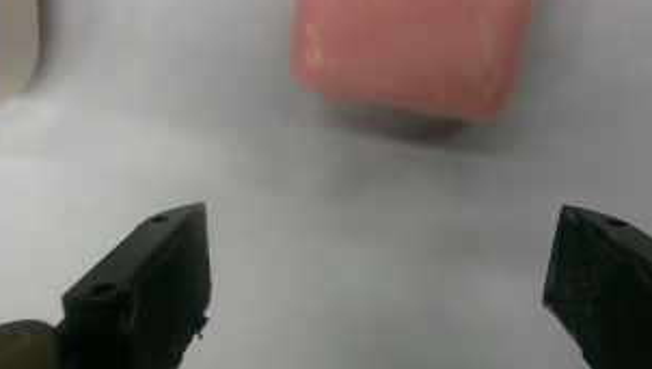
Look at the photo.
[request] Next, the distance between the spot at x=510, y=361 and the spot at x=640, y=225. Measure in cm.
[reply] 5.7 cm
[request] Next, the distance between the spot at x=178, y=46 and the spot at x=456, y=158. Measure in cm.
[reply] 8.8 cm
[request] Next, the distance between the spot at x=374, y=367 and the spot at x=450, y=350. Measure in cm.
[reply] 2.6 cm
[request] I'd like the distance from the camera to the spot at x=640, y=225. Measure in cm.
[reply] 13.4 cm
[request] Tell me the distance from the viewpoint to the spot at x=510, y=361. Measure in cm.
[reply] 14.7 cm
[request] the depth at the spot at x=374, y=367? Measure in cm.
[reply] 15.4 cm
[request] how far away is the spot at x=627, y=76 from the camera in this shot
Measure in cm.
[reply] 12.7 cm
